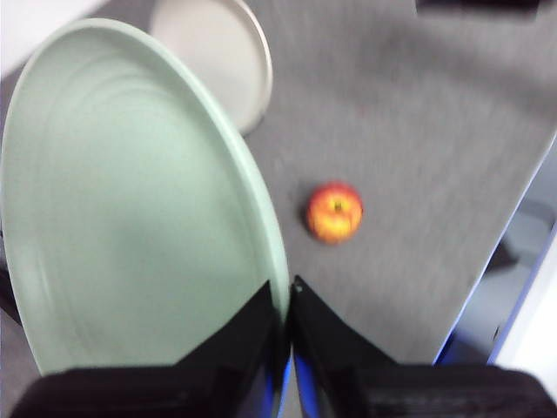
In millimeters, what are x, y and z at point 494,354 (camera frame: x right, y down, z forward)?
(234, 162, 443)

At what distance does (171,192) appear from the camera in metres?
0.161

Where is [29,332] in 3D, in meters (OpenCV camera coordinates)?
(-0.142, 0.068, 0.219)

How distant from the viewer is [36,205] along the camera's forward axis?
216 millimetres

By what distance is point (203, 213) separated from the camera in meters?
0.152

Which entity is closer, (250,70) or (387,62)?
(250,70)

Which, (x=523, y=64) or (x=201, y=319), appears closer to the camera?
(x=201, y=319)

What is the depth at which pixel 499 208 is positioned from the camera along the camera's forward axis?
0.510 meters

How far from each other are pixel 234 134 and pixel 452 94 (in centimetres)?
55.6

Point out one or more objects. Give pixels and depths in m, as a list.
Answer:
- green plate [131, 210]: 0.179 m

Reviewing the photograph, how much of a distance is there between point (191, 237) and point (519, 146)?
0.530m

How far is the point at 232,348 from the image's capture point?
0.280ft

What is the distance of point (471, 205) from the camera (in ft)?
1.689

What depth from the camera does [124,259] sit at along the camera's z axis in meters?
0.191

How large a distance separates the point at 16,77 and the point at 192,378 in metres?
0.796

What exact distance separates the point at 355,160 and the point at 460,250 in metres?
0.181

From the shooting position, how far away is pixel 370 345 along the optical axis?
0.087 m

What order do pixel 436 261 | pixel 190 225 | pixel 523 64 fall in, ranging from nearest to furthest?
pixel 190 225, pixel 436 261, pixel 523 64
